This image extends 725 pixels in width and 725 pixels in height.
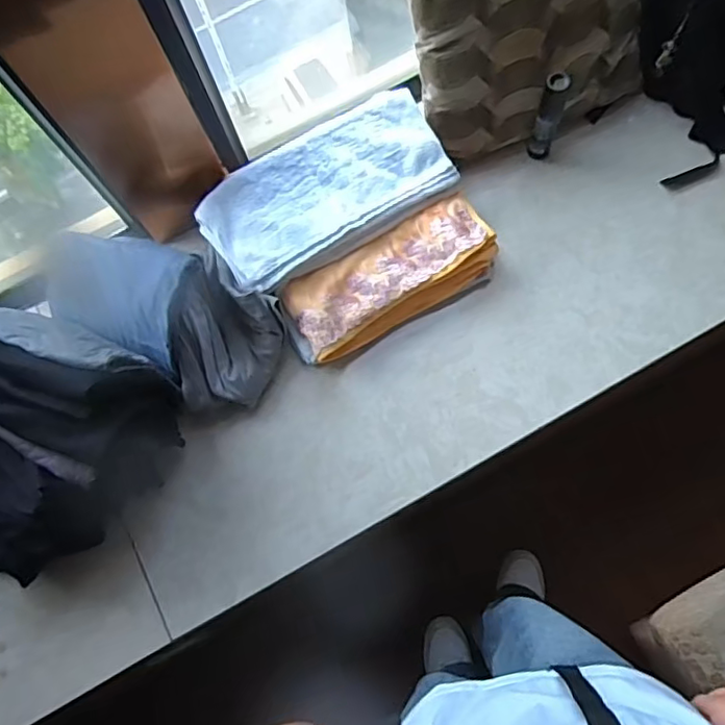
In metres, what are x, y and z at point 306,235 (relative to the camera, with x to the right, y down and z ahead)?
(-0.085, -0.194, 0.931)

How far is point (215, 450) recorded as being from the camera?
95.9 centimetres

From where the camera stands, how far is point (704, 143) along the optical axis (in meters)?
1.04

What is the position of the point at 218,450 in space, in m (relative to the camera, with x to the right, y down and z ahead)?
(-0.228, 0.139, 0.960)

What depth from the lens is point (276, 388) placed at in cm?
97.4

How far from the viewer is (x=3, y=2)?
640 millimetres

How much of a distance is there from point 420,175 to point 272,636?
90.2cm

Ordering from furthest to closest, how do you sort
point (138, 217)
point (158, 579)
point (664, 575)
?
point (664, 575), point (138, 217), point (158, 579)

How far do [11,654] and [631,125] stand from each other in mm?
1337

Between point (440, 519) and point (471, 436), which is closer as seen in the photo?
point (471, 436)

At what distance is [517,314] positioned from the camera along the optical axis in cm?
96.4

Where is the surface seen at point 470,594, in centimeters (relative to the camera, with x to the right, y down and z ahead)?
(22.6, 48.6, 127.5)

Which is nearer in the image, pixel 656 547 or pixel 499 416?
pixel 499 416

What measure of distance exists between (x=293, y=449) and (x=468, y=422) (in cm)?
27.4

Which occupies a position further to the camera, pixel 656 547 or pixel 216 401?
pixel 656 547

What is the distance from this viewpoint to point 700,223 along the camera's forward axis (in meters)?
1.00

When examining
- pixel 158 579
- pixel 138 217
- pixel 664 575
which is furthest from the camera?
pixel 664 575

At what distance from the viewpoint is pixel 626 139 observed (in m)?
1.07

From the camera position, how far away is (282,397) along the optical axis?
0.97m

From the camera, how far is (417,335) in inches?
38.12

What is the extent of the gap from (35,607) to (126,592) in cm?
14.5

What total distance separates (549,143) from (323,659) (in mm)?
1059

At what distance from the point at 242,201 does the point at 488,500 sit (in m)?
0.79
